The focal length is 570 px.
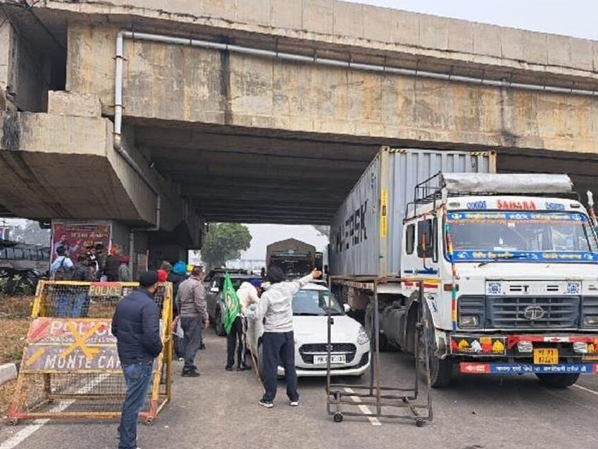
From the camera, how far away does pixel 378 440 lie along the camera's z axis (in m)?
5.68

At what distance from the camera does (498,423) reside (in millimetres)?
6524

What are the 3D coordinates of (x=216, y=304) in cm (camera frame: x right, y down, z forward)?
(-224, 217, 1532)

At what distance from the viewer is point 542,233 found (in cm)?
789

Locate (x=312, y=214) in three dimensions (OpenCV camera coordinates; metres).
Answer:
(0.83, -0.63, 35.27)

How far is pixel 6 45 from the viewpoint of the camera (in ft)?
40.9

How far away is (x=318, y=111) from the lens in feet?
46.5

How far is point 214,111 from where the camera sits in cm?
1344

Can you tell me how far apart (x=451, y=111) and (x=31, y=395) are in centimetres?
1184

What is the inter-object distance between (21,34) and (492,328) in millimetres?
12200

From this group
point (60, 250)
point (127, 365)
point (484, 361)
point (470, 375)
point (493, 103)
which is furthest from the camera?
point (493, 103)

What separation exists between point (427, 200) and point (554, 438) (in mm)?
4421

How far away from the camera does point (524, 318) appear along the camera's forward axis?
7.27 meters

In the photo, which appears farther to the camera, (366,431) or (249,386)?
(249,386)

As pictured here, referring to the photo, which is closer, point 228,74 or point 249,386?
point 249,386

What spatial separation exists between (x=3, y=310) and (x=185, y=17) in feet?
28.8

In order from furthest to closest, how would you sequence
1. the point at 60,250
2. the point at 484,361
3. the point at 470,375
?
the point at 60,250 → the point at 470,375 → the point at 484,361

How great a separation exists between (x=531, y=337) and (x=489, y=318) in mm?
545

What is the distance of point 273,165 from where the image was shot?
19668 millimetres

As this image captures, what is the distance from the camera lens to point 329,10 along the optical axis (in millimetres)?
13461

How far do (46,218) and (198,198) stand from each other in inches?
423

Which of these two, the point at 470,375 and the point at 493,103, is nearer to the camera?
the point at 470,375

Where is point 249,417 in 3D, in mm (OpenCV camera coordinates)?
(-568, 2230, 6562)
